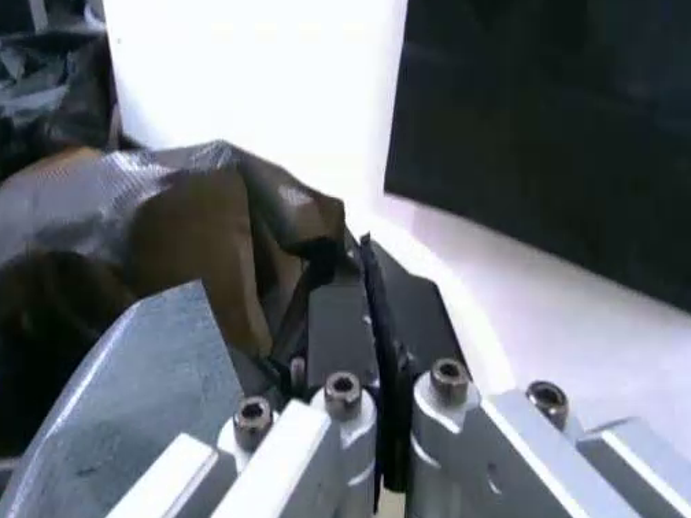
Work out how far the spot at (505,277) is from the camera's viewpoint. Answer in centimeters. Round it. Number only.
49
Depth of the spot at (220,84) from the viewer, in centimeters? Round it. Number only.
65
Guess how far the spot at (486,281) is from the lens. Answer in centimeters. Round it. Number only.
51
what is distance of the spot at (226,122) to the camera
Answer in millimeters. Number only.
669
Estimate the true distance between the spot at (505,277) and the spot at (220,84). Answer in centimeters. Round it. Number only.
44
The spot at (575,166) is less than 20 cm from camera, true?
No.
